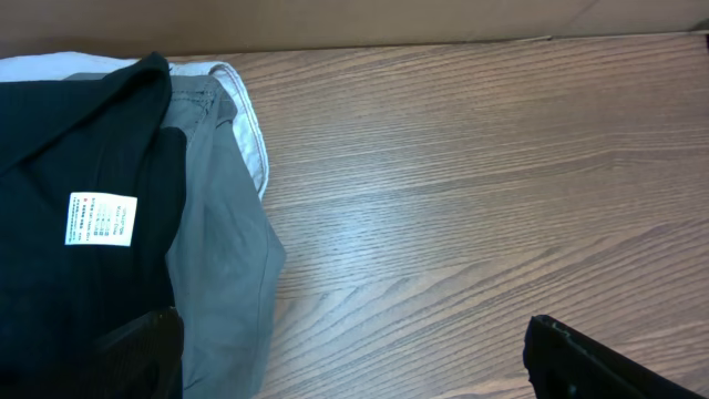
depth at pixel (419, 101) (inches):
15.9
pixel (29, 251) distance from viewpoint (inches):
7.1
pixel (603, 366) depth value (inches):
2.6
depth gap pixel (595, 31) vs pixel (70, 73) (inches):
7.9
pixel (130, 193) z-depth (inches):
7.3
